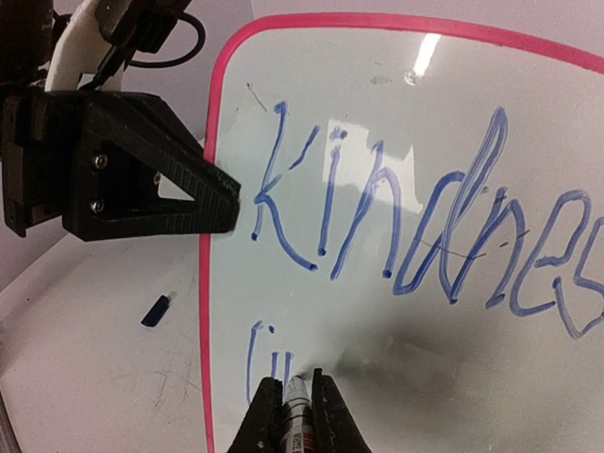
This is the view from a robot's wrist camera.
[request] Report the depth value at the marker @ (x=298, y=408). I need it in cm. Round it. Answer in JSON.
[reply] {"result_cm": 7}
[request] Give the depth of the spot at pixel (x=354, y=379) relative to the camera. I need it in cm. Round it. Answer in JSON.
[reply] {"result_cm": 13}
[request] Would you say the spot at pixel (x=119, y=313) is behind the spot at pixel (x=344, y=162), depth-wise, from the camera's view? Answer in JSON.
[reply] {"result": true}
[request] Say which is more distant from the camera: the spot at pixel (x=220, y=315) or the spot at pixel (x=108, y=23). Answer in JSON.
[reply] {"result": "spot at pixel (x=220, y=315)"}
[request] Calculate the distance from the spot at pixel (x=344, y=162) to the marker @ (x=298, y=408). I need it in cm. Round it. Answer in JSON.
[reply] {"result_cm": 8}
